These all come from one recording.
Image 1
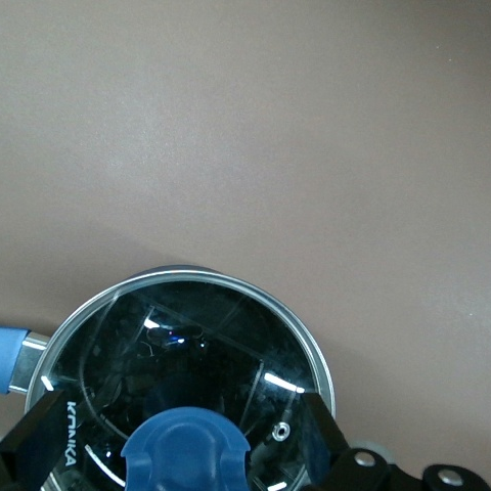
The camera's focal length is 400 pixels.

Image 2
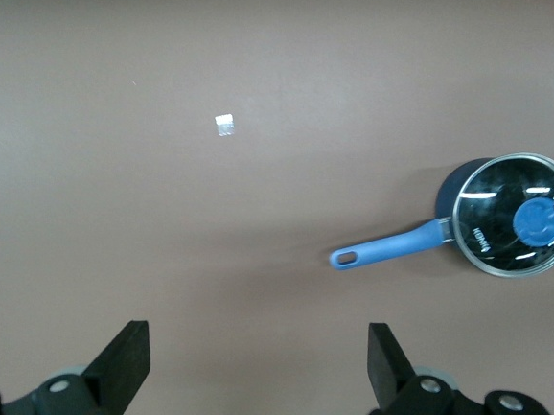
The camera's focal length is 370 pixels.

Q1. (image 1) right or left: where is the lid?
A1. left

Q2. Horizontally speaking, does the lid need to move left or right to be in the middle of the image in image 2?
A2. left

